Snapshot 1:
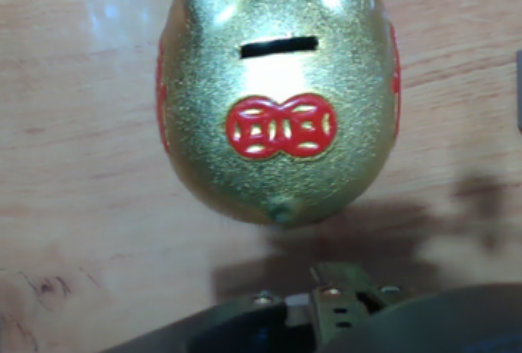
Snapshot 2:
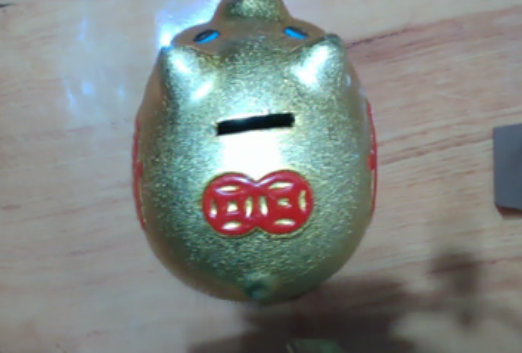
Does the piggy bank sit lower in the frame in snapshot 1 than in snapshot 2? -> no
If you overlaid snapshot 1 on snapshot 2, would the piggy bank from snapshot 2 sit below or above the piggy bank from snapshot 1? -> below
